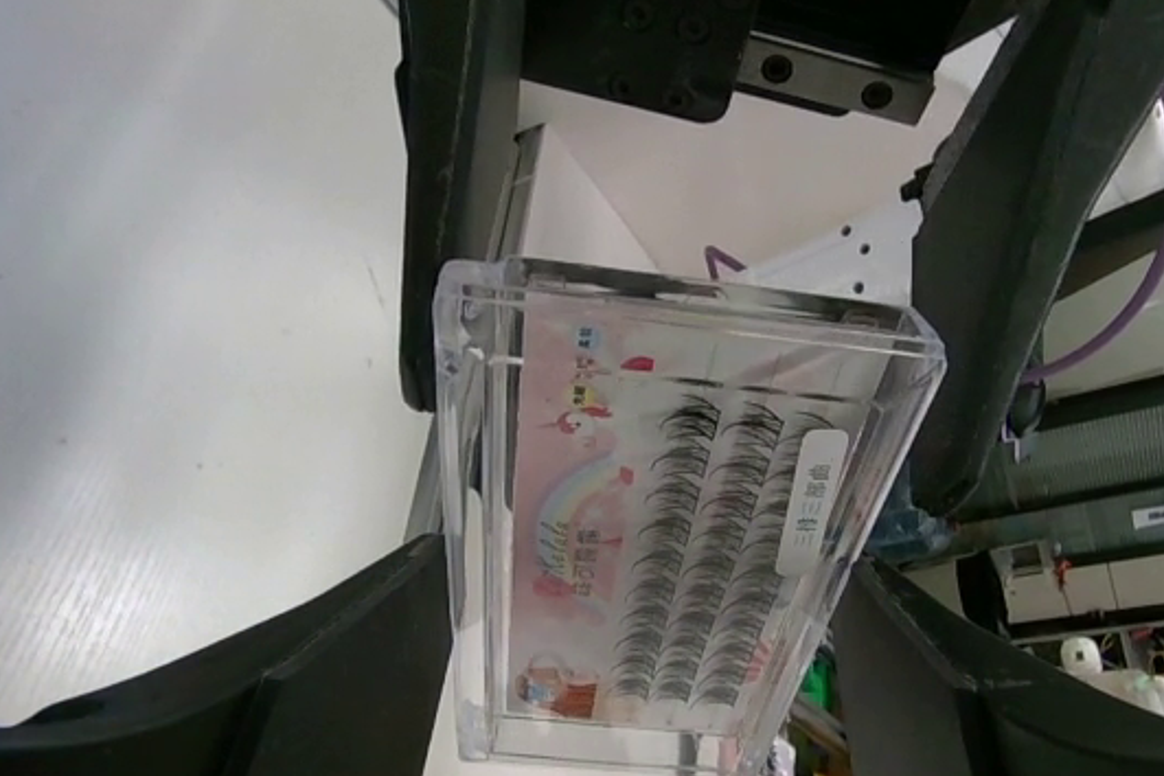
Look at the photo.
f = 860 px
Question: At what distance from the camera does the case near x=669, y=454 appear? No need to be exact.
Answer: 5 in.

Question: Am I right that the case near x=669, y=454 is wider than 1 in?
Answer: Yes.

